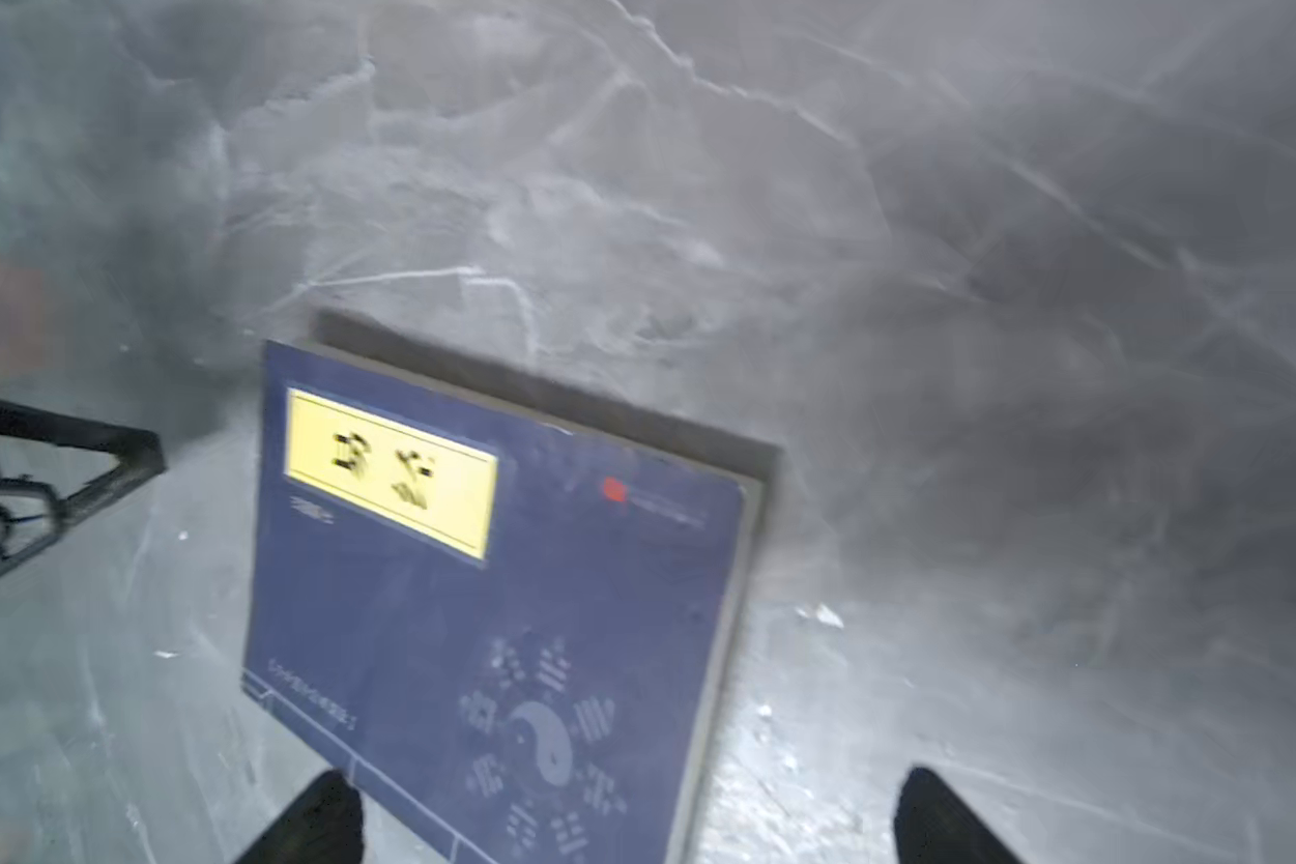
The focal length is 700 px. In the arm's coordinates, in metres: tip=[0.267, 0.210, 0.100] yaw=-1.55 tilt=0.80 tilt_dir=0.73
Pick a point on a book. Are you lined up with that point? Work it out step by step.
Book: pixel (493, 645)
Spot straight below the gripper: (816, 663)
Error right in the picture: about -0.094 m
Error up in the picture: about -0.004 m
Picture right, in the arm's axes = (cos(yaw), sin(yaw)) = (cos(-1.55), sin(-1.55)) = (0.021, -1.000)
Picture up, in the arm's axes = (-sin(yaw), cos(yaw)) = (1.000, 0.021)
Move = error right * picture right + error up * picture up = -0.094 * (0.021, -1.000) + (-0.004) * (1.000, 0.021) = (-0.006, 0.094) m
Goal = tip + move = (0.267, 0.210) + (-0.006, 0.094) = (0.261, 0.304) m
Length of the move = sqrt((-0.006)^2 + 0.094^2) = 0.094 m
Lined up (within 0.02 m)? 0.094 >= 0.02, so no
